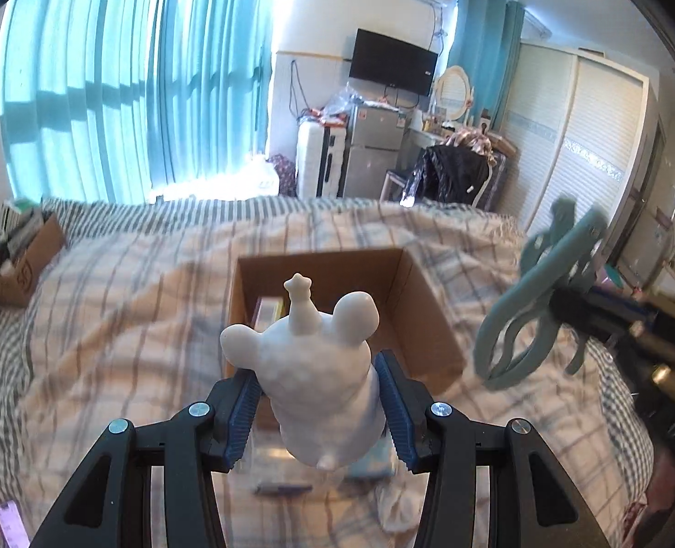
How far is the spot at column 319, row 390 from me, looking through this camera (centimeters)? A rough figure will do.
Somewhere near 8 cm.
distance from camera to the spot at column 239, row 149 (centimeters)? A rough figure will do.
The camera is 204 cm from the spot at column 239, row 149.
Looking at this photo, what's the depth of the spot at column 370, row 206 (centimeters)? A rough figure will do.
I'd say 56 cm.
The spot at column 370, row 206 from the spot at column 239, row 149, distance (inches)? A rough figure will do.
roughly 75 in
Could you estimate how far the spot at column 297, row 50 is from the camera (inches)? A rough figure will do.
It's roughly 62 in from the lens.
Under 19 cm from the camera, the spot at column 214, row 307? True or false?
False.
